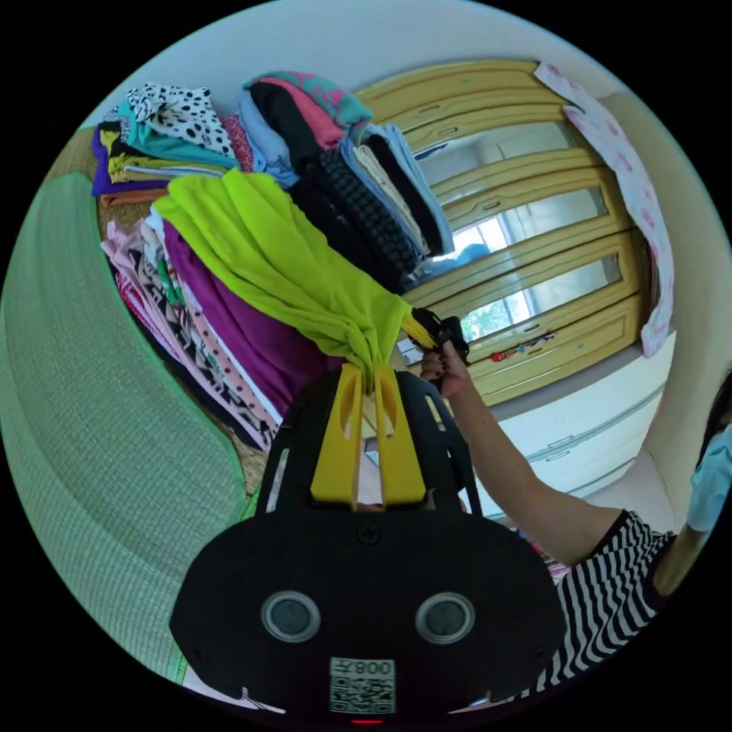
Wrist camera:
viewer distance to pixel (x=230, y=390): 27.6cm
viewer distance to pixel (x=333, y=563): 3.9cm
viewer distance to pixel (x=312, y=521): 4.8cm
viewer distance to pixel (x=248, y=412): 29.2cm
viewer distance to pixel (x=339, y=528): 4.7cm
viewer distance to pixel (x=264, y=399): 26.9cm
